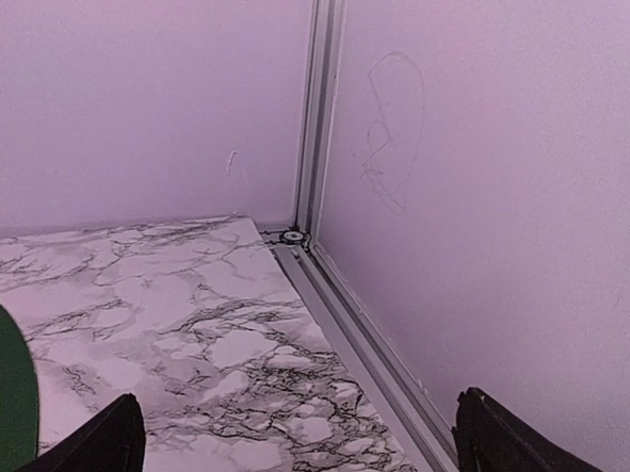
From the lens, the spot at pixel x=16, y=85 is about 0.319 metres away.
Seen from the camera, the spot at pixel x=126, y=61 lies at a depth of 0.366 metres.
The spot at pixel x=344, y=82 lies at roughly 0.419 metres from the camera.
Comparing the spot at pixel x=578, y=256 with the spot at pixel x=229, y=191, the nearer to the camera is the spot at pixel x=578, y=256.
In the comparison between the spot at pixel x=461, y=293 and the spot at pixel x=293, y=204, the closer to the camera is the spot at pixel x=461, y=293.
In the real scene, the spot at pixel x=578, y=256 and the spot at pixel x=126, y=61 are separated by 0.477 metres, point to point.
